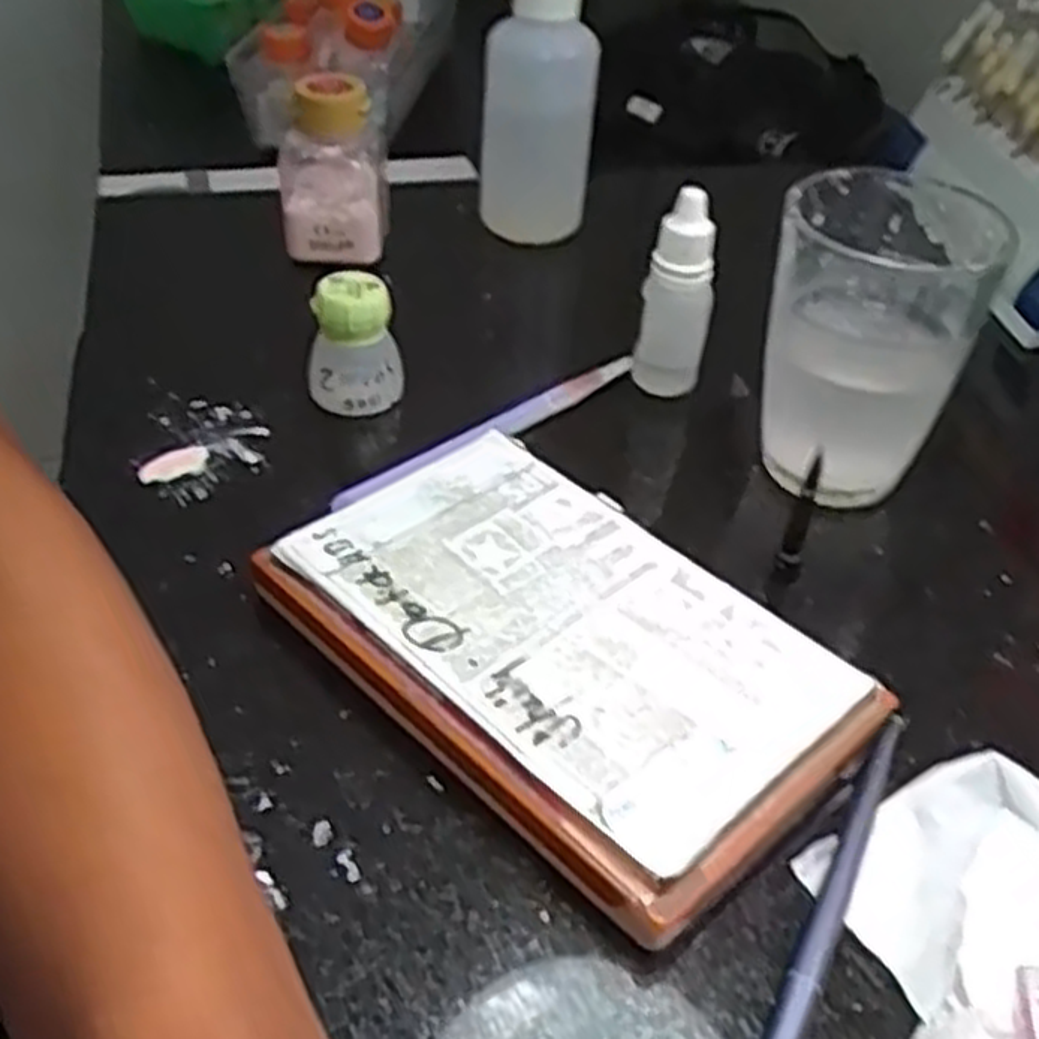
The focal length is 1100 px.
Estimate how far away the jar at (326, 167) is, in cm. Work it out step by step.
Opposite edges: (334, 70), (332, 264)
Actual size ≈ 8.2 cm
Size in the image = √((334 − 332)² + (264 − 70)²) = 194 px
Distance = focal length × actual size / size in the image = 1100 × 8.2 / 194 = 46.5 cm
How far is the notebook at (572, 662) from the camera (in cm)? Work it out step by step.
Opposite edges: (397, 479), (782, 837)
Actual size ≈ 14.3 cm
Size in the image = √((782 − 397)² + (837 − 479)²) = 526 px
Distance = focal length × actual size / size in the image = 1100 × 14.3 / 526 = 29.9 cm
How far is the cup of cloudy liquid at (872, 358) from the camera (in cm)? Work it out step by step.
Opposite edges: (870, 167), (870, 505)
Actual size ≈ 11.3 cm
Size in the image = 505 − 167 = 338 px
Distance = focal length × actual size / size in the image = 1100 × 11.3 / 338 = 36.8 cm
